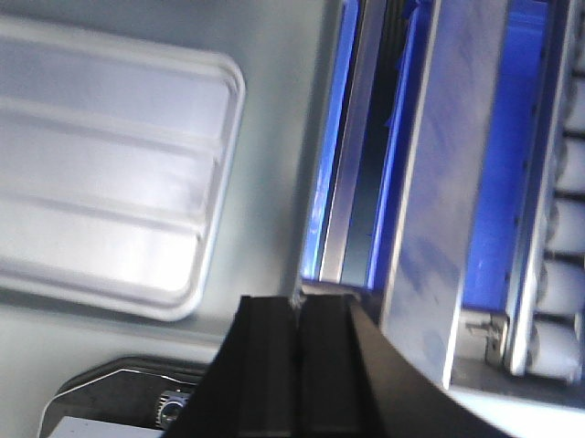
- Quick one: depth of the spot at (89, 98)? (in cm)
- About 26.1 centimetres.
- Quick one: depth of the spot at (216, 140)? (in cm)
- About 26.0 centimetres.
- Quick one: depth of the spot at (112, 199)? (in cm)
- About 25.5 centimetres.
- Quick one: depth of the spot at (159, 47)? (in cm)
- About 26.1 centimetres.
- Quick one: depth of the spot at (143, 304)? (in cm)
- About 24.7 centimetres.
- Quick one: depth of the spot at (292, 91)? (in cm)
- About 26.2 centimetres.
